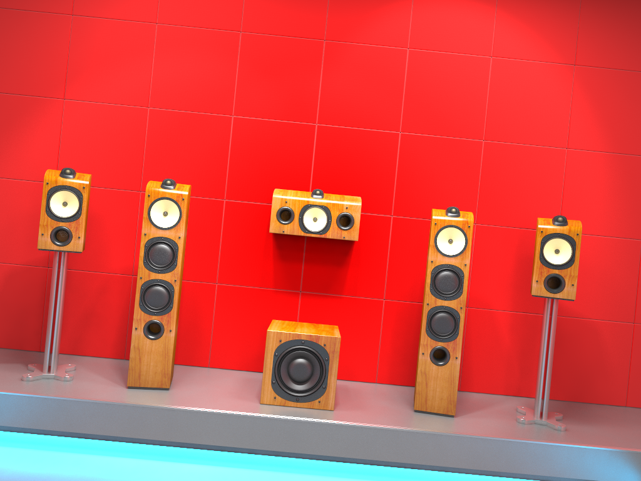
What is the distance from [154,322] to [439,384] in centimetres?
145

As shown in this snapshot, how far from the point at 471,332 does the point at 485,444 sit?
89 centimetres

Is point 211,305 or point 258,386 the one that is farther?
point 211,305

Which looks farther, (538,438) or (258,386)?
(258,386)

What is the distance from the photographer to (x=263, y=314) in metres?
3.29

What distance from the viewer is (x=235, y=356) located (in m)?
3.29

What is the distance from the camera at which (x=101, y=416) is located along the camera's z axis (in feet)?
8.19

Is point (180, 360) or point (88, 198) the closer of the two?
point (88, 198)

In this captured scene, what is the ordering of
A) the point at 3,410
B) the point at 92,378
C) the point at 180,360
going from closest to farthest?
the point at 3,410
the point at 92,378
the point at 180,360

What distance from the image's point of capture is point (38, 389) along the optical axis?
8.48ft

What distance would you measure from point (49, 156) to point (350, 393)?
2230 millimetres

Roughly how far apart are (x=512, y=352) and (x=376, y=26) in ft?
6.89

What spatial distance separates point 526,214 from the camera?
331 cm

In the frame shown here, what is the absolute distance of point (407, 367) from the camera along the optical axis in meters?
3.30

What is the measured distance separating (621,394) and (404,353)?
1.32m

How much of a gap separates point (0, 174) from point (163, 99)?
106cm

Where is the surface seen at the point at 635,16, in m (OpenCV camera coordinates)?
(1.88, -1.34, 3.31)

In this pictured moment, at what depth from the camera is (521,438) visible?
2.55m

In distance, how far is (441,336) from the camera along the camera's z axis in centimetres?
278

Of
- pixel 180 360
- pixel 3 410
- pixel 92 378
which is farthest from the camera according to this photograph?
pixel 180 360

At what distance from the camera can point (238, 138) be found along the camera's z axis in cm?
329

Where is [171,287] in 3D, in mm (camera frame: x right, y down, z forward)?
(-737, 231, 2751)

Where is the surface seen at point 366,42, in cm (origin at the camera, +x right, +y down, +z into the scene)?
(27, -117, 330)
